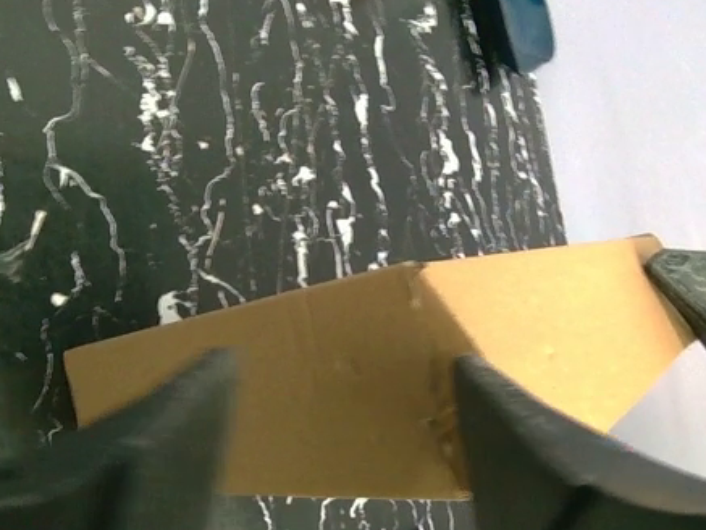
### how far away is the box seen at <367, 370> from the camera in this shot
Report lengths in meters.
0.162 meters

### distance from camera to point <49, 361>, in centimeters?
26.0 centimeters

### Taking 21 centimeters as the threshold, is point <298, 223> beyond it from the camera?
Yes

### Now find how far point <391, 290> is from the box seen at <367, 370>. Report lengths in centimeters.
2.2 centimeters

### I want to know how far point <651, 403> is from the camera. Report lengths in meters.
0.755 meters

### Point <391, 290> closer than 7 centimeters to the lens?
No

